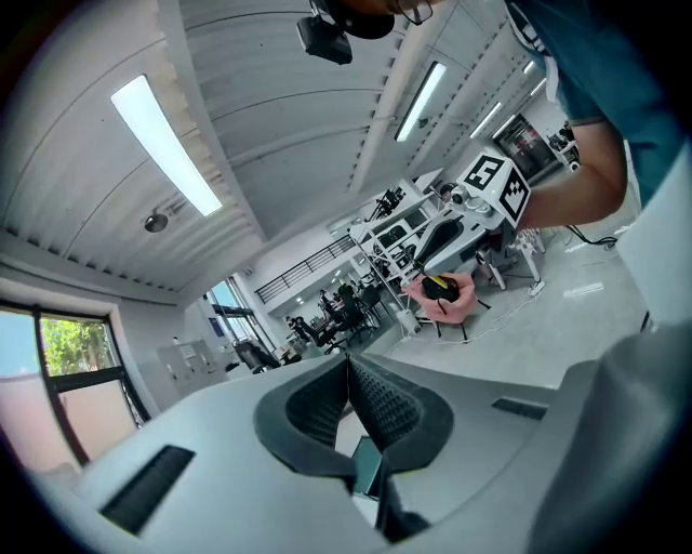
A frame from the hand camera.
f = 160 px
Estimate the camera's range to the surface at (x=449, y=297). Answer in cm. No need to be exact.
~244 cm

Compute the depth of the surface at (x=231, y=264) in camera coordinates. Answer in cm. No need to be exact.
~309 cm

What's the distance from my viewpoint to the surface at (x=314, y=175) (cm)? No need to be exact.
~288 cm

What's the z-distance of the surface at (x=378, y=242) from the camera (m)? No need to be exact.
~3.17 m

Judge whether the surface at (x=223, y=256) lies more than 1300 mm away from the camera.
Yep

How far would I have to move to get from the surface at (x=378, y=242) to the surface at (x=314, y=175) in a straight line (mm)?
~1837 mm

